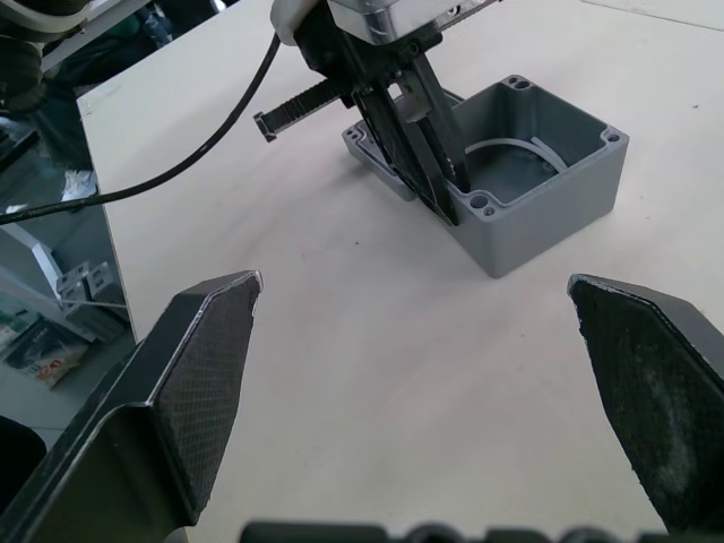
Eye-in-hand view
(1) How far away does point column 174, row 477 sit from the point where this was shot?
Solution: 64 millimetres
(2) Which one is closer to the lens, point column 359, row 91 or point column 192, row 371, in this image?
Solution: point column 192, row 371
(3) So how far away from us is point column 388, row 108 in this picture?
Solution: 191 millimetres
